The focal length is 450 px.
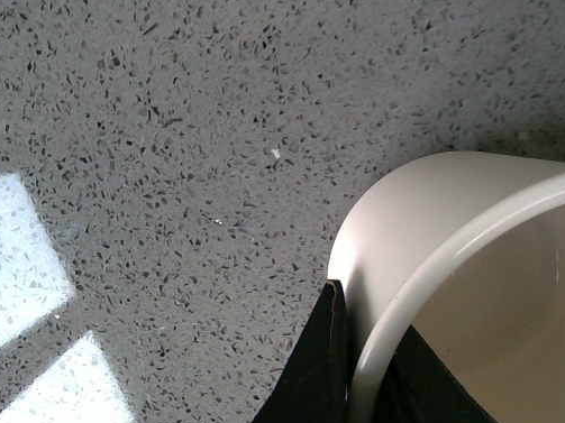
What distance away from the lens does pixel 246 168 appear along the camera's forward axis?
0.154m

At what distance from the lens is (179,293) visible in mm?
162

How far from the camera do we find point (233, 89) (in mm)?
150

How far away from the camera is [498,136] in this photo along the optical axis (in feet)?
0.491

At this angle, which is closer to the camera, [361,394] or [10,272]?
[361,394]

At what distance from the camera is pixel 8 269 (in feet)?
0.535

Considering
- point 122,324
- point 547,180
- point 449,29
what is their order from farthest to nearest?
point 122,324, point 449,29, point 547,180

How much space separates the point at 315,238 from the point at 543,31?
0.104 m

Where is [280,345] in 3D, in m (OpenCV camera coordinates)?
(-0.001, 0.049, 0.164)

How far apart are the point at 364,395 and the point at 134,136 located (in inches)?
4.61

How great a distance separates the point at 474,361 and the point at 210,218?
10.6cm

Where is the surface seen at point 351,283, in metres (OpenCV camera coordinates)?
(0.015, 0.016, 0.099)

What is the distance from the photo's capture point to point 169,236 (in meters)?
0.159

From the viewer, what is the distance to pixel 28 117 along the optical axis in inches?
6.05

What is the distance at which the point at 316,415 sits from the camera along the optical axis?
0.062m

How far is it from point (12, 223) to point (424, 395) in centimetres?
15.0

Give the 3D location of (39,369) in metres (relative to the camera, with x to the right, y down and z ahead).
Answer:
(-0.089, 0.058, 0.169)

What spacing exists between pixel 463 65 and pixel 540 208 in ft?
0.331

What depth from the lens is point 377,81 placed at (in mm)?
148

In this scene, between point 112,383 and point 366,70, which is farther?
point 112,383

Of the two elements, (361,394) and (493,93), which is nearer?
(361,394)

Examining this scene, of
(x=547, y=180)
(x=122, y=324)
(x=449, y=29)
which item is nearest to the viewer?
(x=547, y=180)

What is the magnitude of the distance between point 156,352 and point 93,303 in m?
0.029
